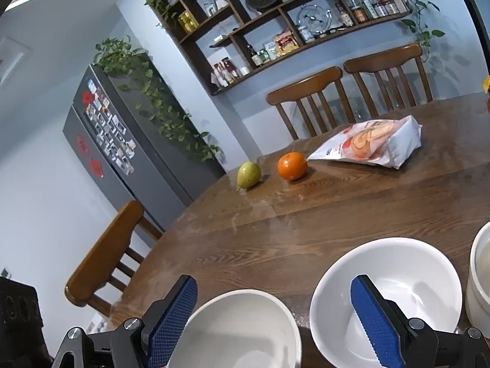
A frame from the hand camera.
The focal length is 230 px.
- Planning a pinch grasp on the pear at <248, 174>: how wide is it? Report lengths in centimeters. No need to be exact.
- 6 centimeters.
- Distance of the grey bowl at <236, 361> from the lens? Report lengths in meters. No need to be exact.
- 0.19 meters.
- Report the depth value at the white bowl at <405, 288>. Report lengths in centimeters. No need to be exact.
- 17 centimeters.
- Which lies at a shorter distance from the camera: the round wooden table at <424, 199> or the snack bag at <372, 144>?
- The round wooden table.
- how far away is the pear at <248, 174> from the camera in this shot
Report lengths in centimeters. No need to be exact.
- 52 centimeters.
